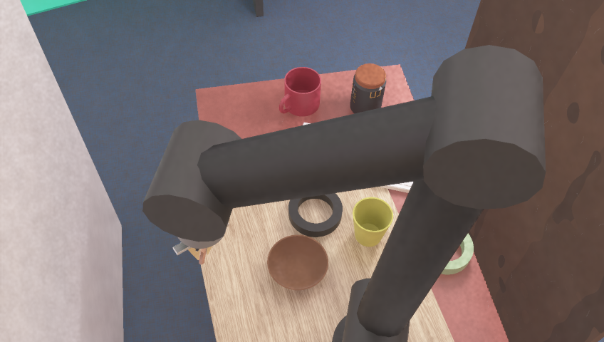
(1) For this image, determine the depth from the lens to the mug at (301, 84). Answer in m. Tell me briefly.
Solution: Roughly 1.47 metres.
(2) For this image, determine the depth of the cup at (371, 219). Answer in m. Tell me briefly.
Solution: Roughly 1.26 metres.
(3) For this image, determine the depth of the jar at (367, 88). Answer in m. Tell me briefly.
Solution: Roughly 1.36 metres.
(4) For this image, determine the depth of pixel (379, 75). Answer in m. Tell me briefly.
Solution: Roughly 1.36 metres.
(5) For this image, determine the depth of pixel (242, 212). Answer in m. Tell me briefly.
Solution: Roughly 1.28 metres.
